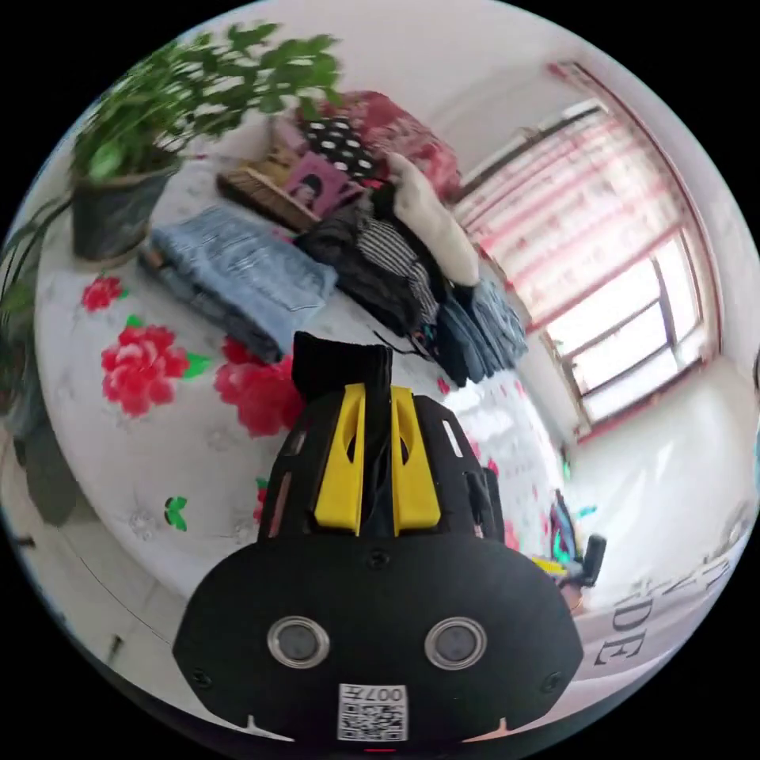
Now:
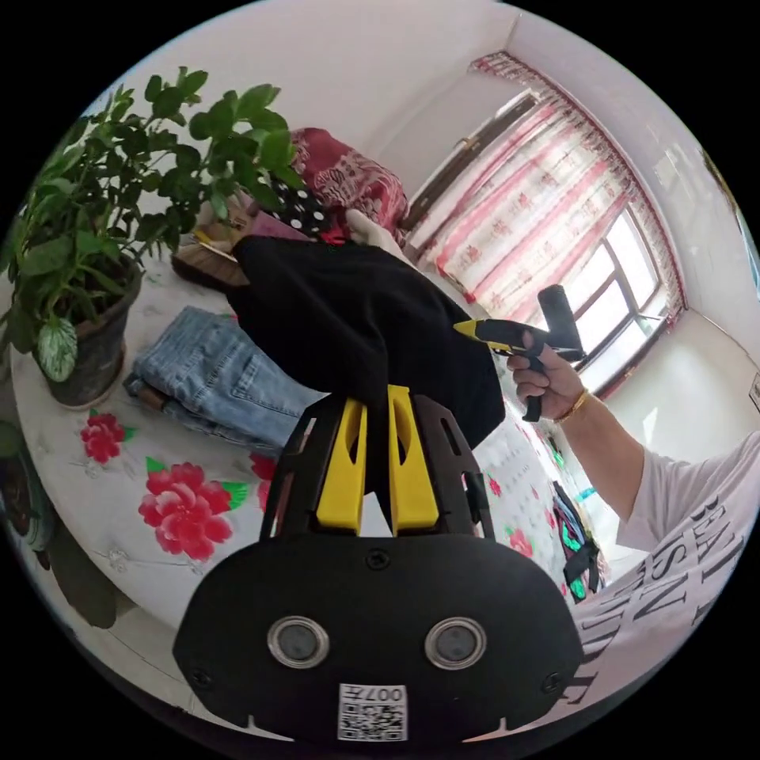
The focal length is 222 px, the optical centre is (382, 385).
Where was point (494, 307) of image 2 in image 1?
[532, 301]
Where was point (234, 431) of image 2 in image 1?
[214, 299]
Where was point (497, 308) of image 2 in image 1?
[535, 303]
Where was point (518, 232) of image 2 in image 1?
[569, 231]
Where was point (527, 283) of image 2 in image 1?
[571, 284]
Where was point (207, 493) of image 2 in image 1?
[169, 356]
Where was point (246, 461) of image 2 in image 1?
[218, 340]
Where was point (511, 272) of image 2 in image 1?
[556, 270]
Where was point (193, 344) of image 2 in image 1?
[210, 229]
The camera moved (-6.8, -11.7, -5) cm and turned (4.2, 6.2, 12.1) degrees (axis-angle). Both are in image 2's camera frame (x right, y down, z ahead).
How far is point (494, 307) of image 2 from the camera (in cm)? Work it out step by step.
Match in image 1: (532, 301)
Lens distortion: too large to triangulate
Depth ≈ 180.5 cm
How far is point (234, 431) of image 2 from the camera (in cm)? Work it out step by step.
Match in image 1: (214, 299)
Lens distortion: too large to triangulate
Depth ≈ 28.4 cm
